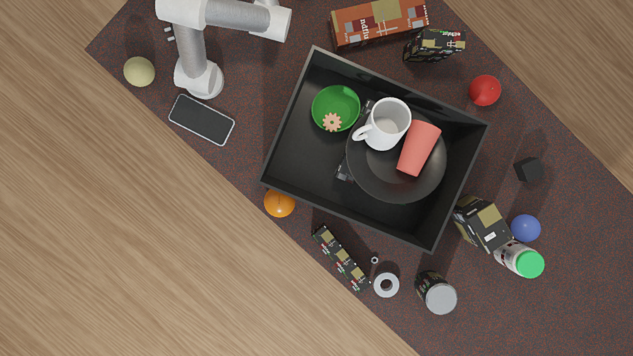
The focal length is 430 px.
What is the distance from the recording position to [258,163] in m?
1.05

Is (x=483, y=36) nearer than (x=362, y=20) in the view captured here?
No

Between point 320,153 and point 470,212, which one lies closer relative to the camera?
point 470,212

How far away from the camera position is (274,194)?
3.258 ft

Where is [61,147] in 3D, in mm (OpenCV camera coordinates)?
(-1055, -127, 1788)

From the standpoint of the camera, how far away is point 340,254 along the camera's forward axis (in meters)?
1.03

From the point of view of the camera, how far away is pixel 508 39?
1.81 metres

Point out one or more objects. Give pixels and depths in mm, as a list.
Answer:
- jar (520, 259): 967 mm
- phone (201, 119): 1025 mm
- can (435, 292): 980 mm
- box (434, 46): 863 mm

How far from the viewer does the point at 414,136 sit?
885mm

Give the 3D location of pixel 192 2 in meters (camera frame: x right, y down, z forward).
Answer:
(-0.205, -0.290, 0.714)

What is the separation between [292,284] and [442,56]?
1.24 metres

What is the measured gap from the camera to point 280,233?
6.090ft

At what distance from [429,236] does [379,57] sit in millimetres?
438

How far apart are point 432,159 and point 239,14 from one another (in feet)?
1.62

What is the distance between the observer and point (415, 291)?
3.585 ft

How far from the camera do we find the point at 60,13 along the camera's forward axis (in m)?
1.74

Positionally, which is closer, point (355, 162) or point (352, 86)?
point (355, 162)

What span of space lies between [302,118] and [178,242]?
1.06 metres
